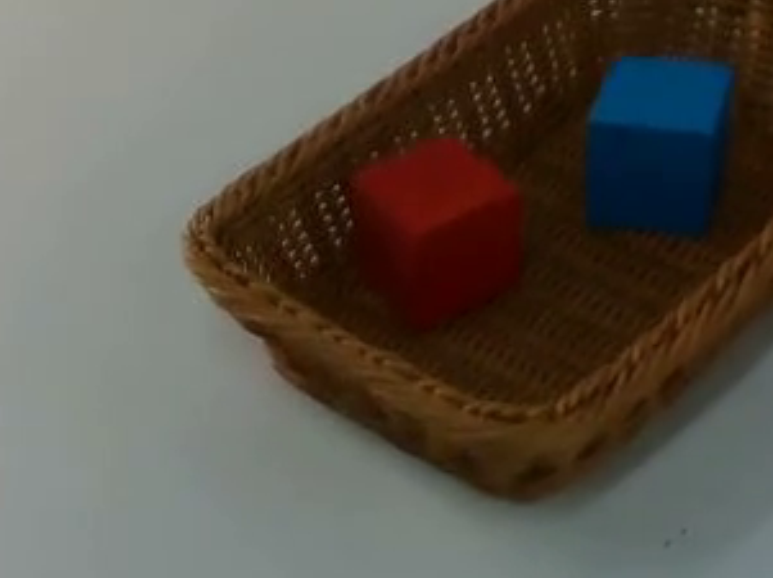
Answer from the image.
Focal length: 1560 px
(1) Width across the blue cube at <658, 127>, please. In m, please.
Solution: The blue cube at <658, 127>: about 0.054 metres.
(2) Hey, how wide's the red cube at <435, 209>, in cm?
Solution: About 7.2 centimetres, judging by the image.
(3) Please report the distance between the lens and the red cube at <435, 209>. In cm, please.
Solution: Approximately 60.0 centimetres.
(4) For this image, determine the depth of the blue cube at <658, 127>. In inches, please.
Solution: 24.4 inches or so.
